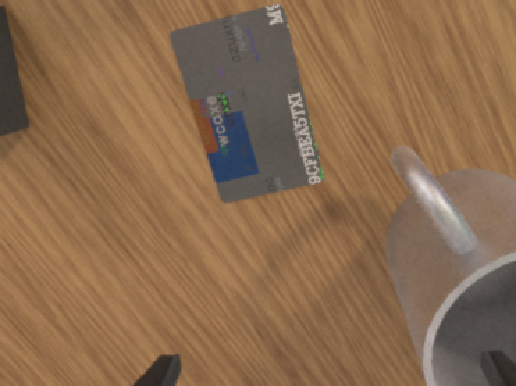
Of the card at x=249, y=103 and the spot at x=513, y=22, the one closer to the gripper's fingertips is the card at x=249, y=103.
Measured from the fingertips in the gripper frame, the spot at x=238, y=378 lies 4.9 centimeters left, 10.8 centimeters down and 12.2 centimeters forward.
Horizontally, the spot at x=409, y=314 is offset from the gripper to the right.
In the pointing direction, the distance still to close between the jaws and the spot at x=409, y=314 is 5.6 centimeters.
